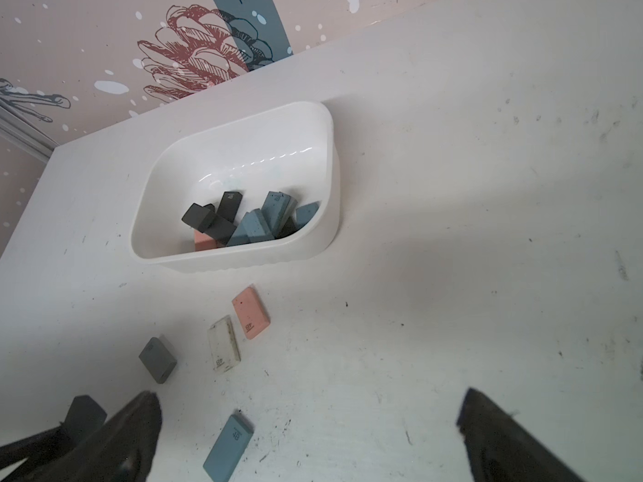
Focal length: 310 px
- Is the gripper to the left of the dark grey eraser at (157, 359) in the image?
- no
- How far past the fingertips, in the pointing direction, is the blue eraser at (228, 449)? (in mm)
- 97mm
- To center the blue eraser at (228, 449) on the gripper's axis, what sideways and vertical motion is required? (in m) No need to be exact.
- left by 0.07m and down by 0.19m
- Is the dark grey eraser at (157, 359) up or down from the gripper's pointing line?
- down
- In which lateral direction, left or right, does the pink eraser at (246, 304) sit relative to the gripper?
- left
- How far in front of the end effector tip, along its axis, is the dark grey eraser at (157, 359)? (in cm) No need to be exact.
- 18cm
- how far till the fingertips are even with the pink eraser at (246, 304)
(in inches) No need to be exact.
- 8in
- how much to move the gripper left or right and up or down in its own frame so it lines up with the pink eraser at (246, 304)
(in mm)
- left by 66mm and down by 119mm
